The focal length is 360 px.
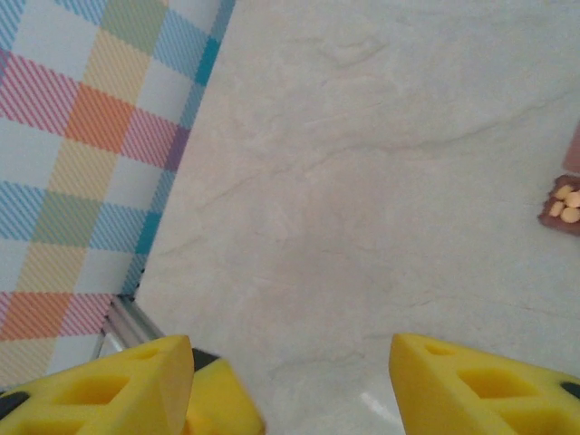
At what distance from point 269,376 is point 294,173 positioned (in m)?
0.243

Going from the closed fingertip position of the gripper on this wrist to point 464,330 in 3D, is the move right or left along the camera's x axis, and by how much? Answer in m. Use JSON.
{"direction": "right", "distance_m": 0.146}

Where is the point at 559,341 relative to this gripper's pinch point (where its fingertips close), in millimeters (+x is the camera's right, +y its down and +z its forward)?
(194, 52, 159)

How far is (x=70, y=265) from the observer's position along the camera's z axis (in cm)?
61.2

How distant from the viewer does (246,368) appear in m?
0.437

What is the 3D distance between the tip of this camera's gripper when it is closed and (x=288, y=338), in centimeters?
32.7

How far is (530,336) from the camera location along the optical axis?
26.3 centimetres

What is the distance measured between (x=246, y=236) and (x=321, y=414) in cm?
22.9

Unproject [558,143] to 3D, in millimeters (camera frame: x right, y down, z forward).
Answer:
(211, -58, 273)

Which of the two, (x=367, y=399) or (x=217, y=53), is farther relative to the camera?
(x=217, y=53)

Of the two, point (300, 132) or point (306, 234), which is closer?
point (306, 234)

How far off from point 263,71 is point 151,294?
1.324ft

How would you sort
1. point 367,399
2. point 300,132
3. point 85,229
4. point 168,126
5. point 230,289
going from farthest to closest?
point 168,126
point 85,229
point 230,289
point 300,132
point 367,399

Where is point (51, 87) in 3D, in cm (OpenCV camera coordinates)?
(-34.3, -19.2, 51.6)

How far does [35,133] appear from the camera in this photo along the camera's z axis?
1.704 ft

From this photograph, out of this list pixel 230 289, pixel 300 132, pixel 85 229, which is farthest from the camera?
pixel 85 229

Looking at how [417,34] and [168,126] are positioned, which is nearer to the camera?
[417,34]

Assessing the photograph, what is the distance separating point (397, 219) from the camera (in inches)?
13.62

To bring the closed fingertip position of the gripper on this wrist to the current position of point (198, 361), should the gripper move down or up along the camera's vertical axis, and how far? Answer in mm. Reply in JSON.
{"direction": "down", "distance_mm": 31}

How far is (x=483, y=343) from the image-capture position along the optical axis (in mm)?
281

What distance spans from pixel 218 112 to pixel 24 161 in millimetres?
296

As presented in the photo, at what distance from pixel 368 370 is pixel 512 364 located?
29.3cm

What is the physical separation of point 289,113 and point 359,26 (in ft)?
0.429

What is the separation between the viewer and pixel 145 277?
0.623m

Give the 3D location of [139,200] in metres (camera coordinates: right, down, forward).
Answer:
(-0.274, -0.034, 0.663)

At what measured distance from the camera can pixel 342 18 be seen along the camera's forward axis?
438mm

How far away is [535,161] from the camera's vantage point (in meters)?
0.281
